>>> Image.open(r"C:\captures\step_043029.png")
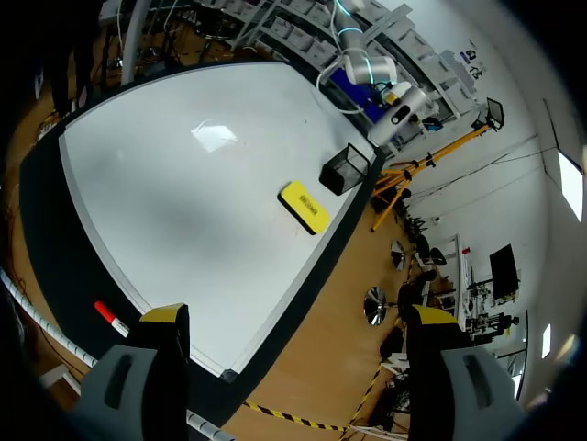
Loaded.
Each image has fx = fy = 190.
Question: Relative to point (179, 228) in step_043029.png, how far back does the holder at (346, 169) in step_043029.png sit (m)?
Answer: 0.160m

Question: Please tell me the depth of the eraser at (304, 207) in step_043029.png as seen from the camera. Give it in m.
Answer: 0.367m

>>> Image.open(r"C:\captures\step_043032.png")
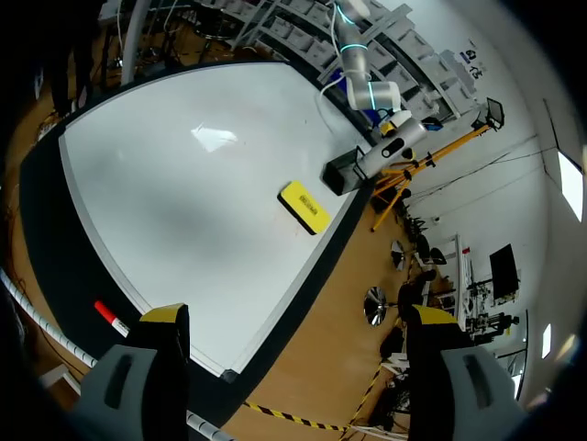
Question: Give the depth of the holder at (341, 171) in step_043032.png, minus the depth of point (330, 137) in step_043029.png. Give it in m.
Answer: -0.140m

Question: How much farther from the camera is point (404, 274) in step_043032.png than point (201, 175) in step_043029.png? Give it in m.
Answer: 1.784m

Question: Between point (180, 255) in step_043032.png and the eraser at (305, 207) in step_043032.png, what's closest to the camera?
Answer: Point (180, 255) in step_043032.png

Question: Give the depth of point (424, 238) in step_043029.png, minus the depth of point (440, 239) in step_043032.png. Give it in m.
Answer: -0.748m

